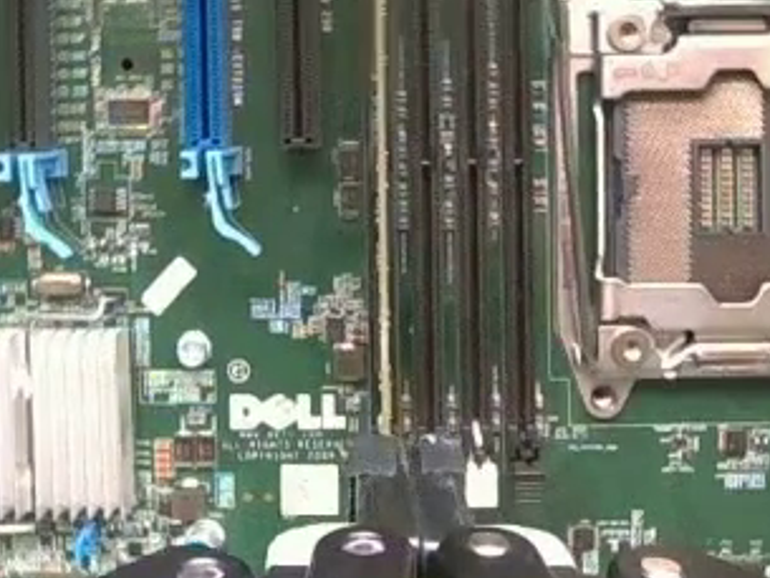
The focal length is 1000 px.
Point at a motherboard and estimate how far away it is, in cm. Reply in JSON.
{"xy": [400, 44], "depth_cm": 22.4}
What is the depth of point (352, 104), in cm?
22.6
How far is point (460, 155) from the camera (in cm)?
22.2
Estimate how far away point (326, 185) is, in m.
0.23
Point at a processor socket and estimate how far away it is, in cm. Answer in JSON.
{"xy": [725, 129], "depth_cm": 22.1}
